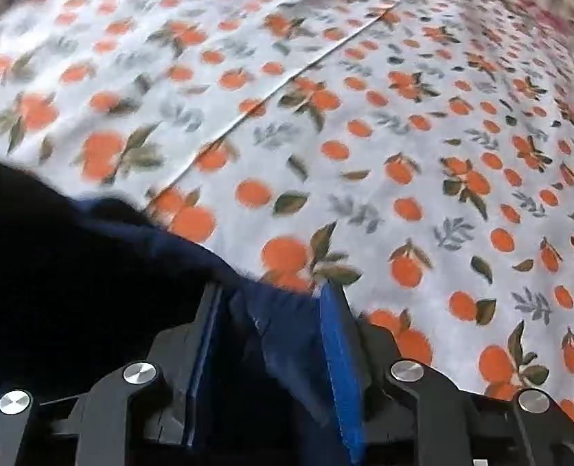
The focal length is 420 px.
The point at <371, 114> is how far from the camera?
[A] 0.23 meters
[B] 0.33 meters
[B]
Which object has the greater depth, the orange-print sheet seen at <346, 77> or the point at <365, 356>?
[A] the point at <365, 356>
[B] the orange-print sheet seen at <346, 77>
[B]
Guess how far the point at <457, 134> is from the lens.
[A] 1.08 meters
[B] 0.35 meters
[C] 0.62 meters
[B]
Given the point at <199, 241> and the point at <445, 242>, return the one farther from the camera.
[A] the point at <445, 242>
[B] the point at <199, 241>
[A]
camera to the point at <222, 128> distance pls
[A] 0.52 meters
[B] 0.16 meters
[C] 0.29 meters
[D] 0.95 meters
[C]
